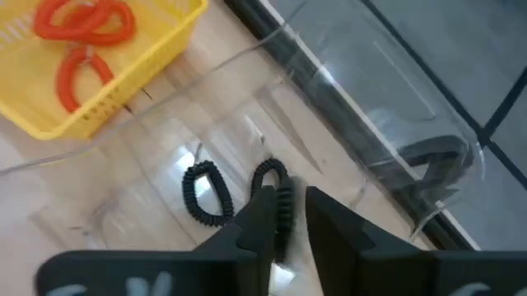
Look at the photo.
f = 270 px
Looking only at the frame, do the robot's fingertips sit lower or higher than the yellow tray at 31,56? The robot's fingertips are lower in the frame.
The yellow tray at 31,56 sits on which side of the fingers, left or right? Going by the photo, left.
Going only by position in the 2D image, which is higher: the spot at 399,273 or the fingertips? The fingertips are higher in the 2D image.
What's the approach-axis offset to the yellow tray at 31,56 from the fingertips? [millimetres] 128 mm in the pointing direction.
